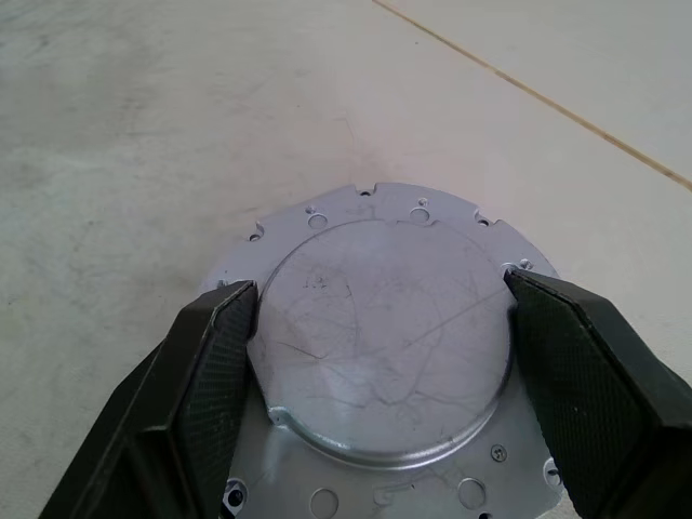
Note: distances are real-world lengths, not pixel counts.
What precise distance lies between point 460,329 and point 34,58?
219mm

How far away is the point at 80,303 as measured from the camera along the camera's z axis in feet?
0.396

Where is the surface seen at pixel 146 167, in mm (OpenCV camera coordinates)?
(-69, -33, 151)

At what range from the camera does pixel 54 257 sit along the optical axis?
130 mm

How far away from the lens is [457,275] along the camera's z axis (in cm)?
9.8

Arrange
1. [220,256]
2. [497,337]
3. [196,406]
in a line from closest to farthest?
[196,406], [497,337], [220,256]

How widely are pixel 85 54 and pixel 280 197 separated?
5.06 inches

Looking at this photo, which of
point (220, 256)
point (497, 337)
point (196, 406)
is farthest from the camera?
point (220, 256)

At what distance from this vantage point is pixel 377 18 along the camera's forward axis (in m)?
0.204

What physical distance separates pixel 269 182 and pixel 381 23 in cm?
11.1

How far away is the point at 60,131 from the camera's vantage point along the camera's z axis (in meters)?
0.163

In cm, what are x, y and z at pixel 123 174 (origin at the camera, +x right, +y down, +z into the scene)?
(-7.6, -3.0, 14.9)

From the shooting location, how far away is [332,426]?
7.9 centimetres

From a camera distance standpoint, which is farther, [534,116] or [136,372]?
[534,116]

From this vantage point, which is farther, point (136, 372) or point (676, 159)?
point (676, 159)

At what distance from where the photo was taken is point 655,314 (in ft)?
0.385

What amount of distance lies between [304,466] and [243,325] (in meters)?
0.028

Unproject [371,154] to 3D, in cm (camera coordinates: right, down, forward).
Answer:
(1.2, -3.9, 15.5)

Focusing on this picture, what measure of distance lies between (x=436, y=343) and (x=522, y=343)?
17 millimetres

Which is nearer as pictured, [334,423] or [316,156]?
[334,423]

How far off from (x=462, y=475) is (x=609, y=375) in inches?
1.25

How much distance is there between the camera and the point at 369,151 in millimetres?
156

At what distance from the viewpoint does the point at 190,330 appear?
6.8 cm
